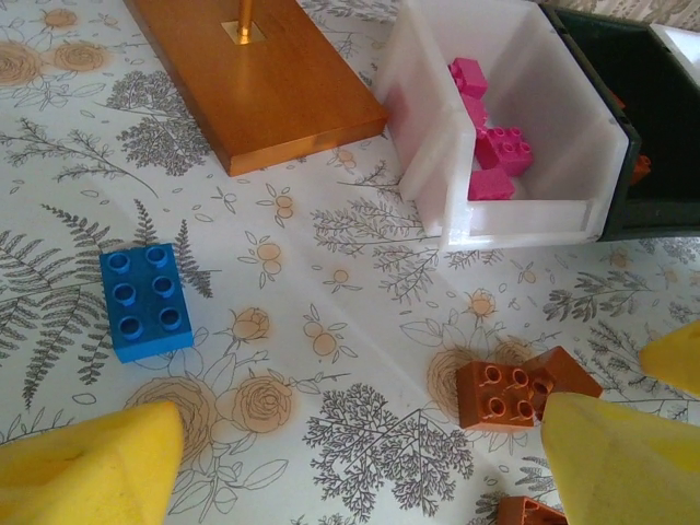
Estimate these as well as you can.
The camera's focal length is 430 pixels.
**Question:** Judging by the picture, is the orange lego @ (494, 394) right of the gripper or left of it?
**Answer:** Right.

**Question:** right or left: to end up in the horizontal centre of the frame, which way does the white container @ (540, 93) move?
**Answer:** Left.

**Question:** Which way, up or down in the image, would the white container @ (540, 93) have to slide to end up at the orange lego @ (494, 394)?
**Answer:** Down.

